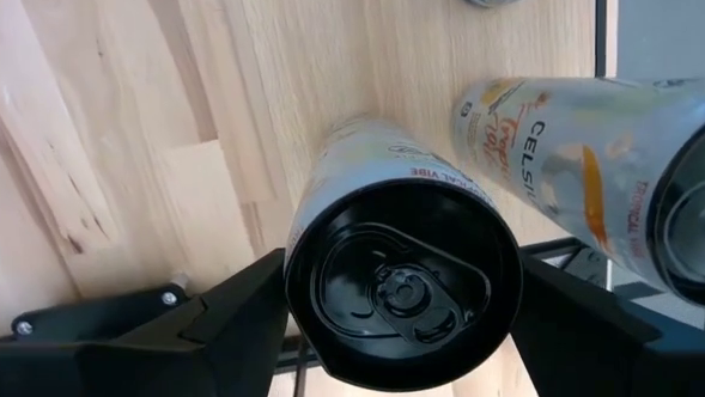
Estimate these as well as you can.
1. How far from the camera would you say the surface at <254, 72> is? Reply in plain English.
26.0 centimetres.
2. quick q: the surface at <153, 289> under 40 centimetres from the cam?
Yes.
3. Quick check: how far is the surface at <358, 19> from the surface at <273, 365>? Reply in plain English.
Straight line: 18.7 centimetres.
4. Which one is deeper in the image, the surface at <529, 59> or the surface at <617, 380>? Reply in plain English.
the surface at <529, 59>
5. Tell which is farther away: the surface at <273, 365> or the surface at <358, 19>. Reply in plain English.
The surface at <358, 19> is further.
